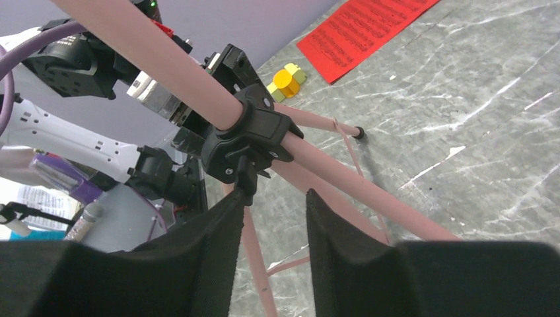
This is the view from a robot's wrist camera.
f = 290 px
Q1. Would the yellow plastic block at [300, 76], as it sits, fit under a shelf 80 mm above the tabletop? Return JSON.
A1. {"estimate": true}

